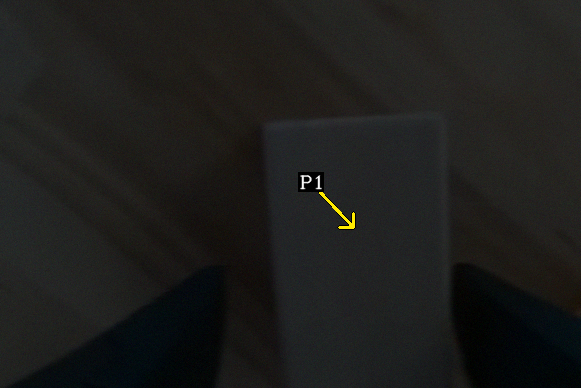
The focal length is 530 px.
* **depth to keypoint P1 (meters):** 0.09
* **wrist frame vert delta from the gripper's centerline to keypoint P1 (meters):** up 0.02
